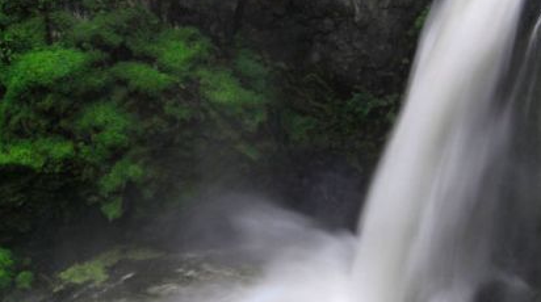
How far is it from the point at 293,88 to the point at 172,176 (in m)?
3.70

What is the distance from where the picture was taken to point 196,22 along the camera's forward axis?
14.1 m

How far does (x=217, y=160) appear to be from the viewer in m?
13.7

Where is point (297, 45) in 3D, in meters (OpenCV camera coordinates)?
(0.68, -2.55, 14.61)

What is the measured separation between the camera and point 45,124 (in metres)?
12.2

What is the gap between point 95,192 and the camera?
1248cm

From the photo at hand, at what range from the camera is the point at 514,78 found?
8.60 m

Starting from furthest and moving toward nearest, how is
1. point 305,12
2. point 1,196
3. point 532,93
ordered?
point 305,12, point 1,196, point 532,93

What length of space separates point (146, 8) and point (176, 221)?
4.78 m

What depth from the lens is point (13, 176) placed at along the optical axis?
39.0ft

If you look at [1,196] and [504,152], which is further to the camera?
[1,196]

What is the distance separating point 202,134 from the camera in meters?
13.3

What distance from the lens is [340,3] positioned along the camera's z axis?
45.7ft

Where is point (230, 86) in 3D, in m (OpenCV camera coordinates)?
(-0.86, -1.44, 13.56)

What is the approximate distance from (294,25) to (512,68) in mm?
6804

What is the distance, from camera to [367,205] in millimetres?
12444

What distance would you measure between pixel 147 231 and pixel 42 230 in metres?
2.15

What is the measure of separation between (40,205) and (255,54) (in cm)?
583

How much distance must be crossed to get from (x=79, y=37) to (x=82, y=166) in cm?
267

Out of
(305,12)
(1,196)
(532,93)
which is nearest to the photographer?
(532,93)

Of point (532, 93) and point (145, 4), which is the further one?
point (145, 4)

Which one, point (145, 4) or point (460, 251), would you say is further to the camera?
point (145, 4)

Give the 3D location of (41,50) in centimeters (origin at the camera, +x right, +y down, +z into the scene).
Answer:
(-455, -200, 1256)
